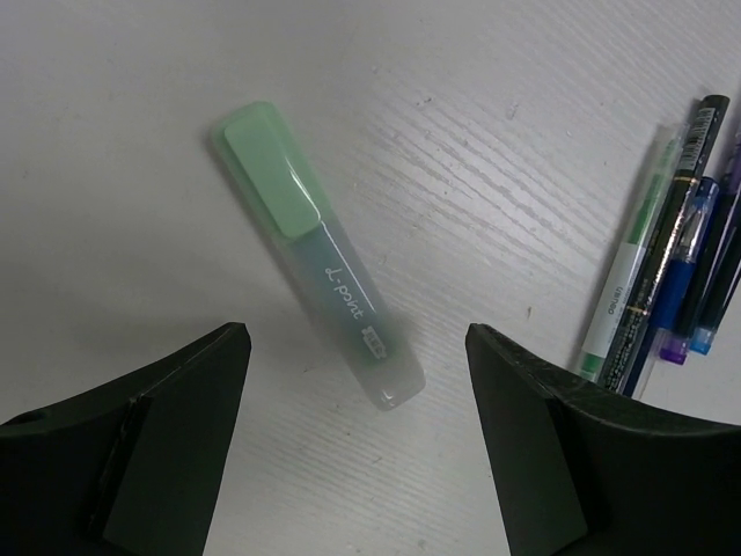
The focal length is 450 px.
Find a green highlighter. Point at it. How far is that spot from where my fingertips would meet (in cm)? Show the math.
Where the fingertips would meet: at (355, 333), depth ≈ 14.9 cm
Green highlighter: at (279, 185), depth ≈ 14.8 cm
Ahead = object depth - fingertip depth = 14.8 - 14.9 = -0.1 cm
Right of the fingertips ≈ -2.5 cm
Down from the fingertips ≈ -4.8 cm
Total distance = sqrt(ahead^2 + right^2 + down^2) = sqrt((-0.1)^2 + (-2.5)^2 + (-4.8)^2) = 5.4 cm
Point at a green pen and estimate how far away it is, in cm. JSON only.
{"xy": [669, 138], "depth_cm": 18.6}
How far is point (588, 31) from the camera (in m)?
0.17
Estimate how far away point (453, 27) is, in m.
0.16
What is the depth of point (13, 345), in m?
0.15
